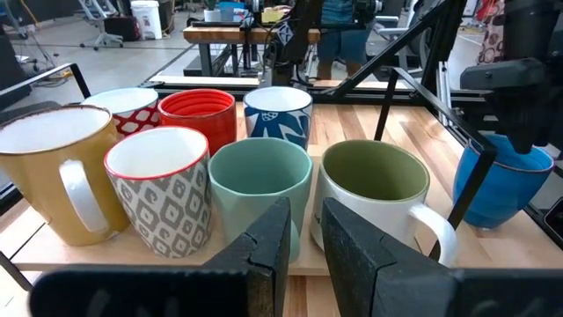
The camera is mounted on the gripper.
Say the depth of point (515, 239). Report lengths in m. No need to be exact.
0.37 m

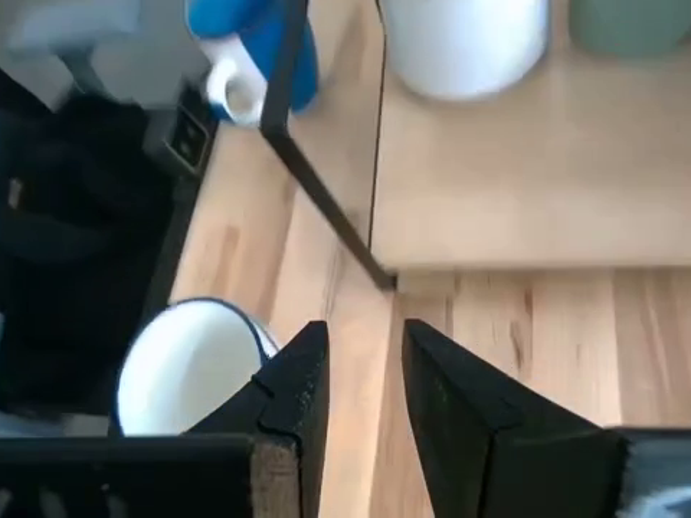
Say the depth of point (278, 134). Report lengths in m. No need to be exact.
0.17 m

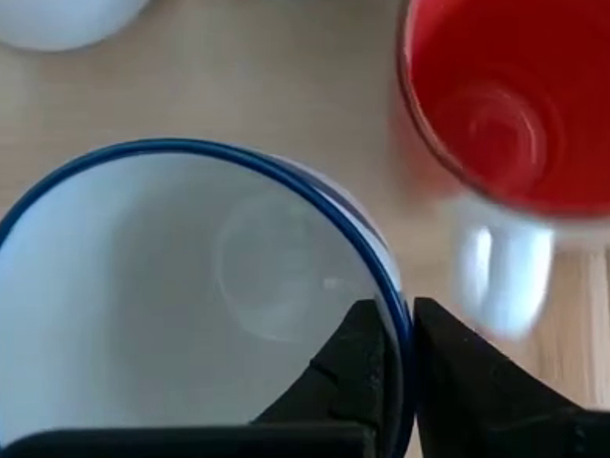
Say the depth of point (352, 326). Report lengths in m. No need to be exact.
0.09 m

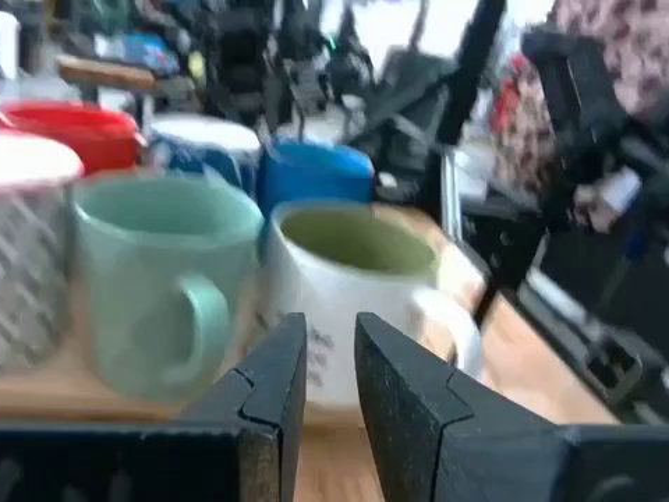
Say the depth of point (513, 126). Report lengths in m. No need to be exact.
3.74 m

